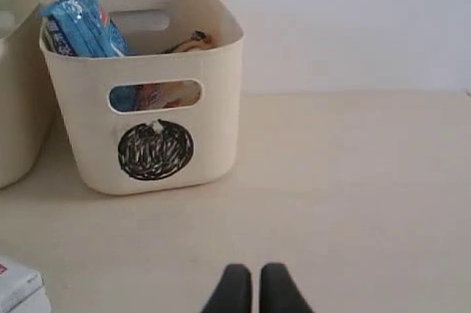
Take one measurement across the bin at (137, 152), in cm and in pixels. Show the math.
Real size ≈ 15.9 cm
Edges: (58, 102), (240, 76)
Apparent size = sqrt((240 - 58)^2 + (102 - 76)^2) = 184 px
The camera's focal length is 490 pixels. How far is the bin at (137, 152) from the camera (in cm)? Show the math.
Depth = focal length * real size / apparent size = 490 * 15.9 / 184 = 42.3 cm
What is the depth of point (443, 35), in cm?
65.3
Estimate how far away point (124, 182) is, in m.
0.459
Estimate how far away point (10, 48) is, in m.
0.436
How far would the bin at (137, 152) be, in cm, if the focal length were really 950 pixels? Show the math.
Depth = focal length * real size / apparent size = 950 * 15.9 / 184 = 82.1 cm
